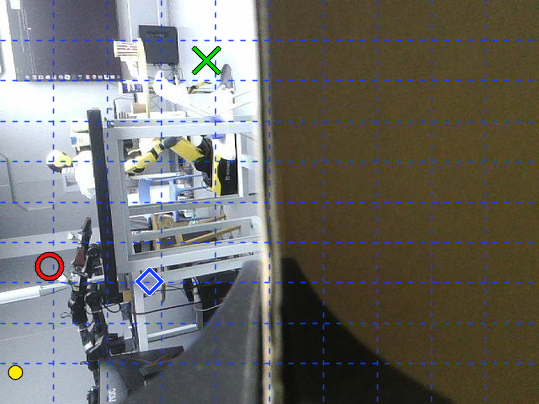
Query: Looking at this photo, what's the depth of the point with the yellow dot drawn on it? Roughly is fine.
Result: The point with the yellow dot drawn on it sits about 3.1 meters away.
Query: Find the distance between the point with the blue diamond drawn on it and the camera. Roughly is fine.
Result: Its depth is about 2.0 meters.
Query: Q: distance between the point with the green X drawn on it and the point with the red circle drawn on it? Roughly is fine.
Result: Just about 2.8 meters.
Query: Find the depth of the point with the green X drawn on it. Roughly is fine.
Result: The point with the green X drawn on it sits about 4.2 meters away.
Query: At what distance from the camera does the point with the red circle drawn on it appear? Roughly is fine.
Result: Looks like 4.5 meters.
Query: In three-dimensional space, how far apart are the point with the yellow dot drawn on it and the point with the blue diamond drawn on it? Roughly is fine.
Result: I'd say 1.9 meters.
